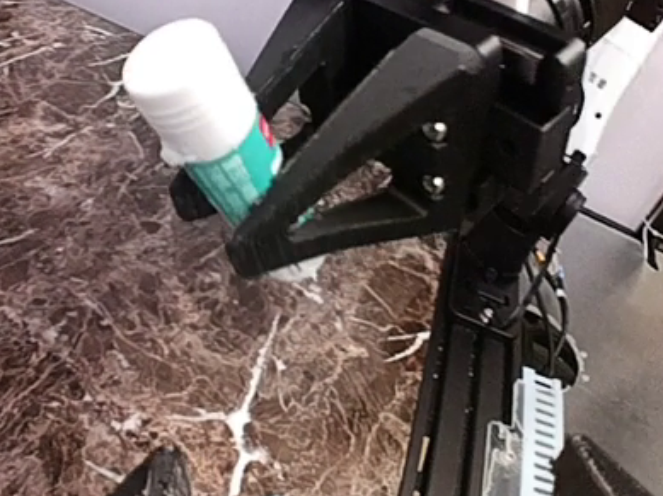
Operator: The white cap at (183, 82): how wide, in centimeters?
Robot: 2.4
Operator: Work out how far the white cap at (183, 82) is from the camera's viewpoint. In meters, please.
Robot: 0.118
